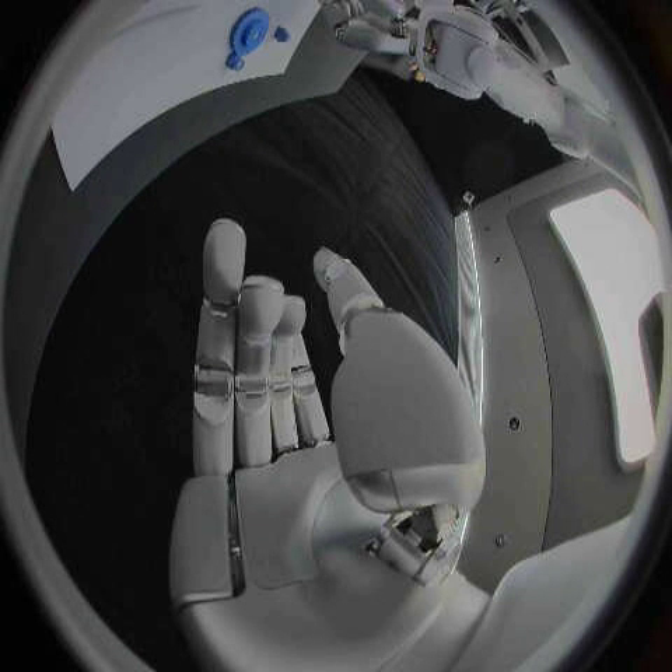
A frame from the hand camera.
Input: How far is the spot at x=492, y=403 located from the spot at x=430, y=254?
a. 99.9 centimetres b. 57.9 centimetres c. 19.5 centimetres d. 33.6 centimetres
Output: a
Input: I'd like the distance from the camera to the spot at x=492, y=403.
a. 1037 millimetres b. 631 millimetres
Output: a
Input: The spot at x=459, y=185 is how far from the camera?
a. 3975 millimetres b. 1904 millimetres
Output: b
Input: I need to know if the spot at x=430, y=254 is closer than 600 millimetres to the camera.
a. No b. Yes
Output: a
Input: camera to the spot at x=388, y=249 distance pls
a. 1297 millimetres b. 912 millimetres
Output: b
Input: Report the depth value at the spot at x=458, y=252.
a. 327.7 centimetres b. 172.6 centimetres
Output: b
